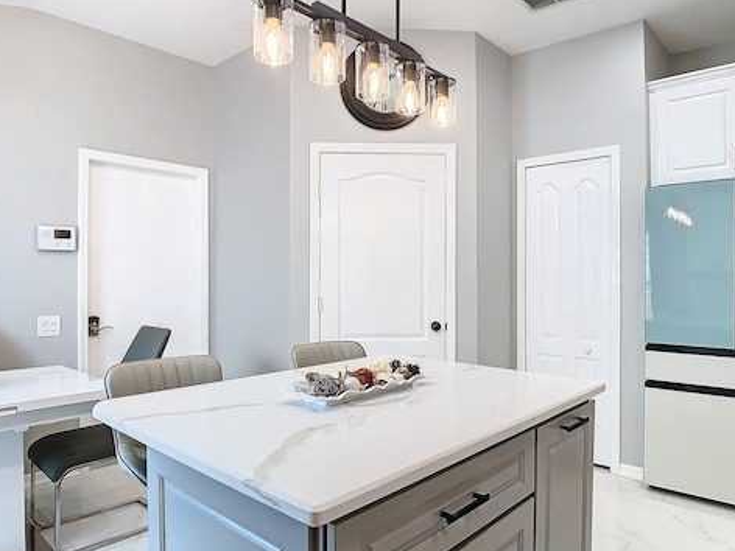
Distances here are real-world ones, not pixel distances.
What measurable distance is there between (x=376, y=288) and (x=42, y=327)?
2044 millimetres

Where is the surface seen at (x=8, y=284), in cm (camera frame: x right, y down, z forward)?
(-207, 5, 295)

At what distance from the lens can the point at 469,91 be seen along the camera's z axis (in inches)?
133

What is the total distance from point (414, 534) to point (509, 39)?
335 cm

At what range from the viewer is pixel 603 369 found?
336 cm

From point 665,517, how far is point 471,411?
2087 millimetres

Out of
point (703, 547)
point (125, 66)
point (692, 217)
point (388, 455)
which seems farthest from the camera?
point (125, 66)

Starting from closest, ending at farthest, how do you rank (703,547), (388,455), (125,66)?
(388,455) < (703,547) < (125,66)

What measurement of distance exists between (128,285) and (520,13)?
3.07 m

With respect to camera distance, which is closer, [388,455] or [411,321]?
[388,455]

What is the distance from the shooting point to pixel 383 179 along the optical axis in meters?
3.37

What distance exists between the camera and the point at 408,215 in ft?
11.1

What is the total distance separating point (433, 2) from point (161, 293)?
8.59ft

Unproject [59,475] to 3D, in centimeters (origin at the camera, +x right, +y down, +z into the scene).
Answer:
(-134, 88, 221)

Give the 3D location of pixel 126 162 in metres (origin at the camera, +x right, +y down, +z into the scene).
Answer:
(-1.62, -0.75, 3.48)

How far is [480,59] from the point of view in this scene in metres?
3.44

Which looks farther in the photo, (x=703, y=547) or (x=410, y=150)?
(x=410, y=150)

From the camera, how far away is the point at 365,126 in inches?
132

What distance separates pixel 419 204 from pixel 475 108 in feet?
2.36

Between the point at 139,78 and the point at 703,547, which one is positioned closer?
the point at 703,547

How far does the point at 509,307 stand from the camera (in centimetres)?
370

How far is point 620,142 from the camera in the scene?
3282 mm

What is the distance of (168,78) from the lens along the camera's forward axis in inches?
147
